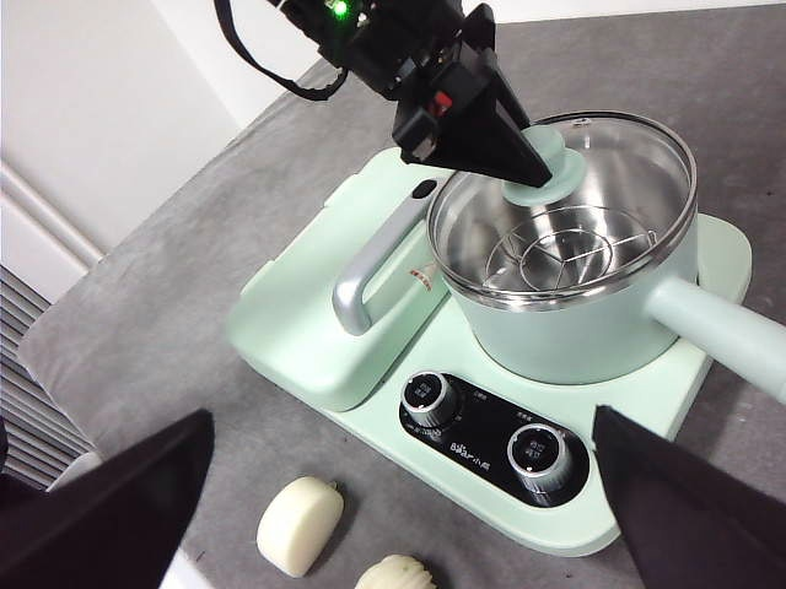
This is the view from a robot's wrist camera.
Operator: Determine if the end effector, advanced 20 cm along its pointing direction, would still be short of the handle at (741,338).
Robot: No.
Operator: Sideways, where's the handle at (741,338) compared to the fingertips, in centimetres?
Robot: Right: 16 cm.
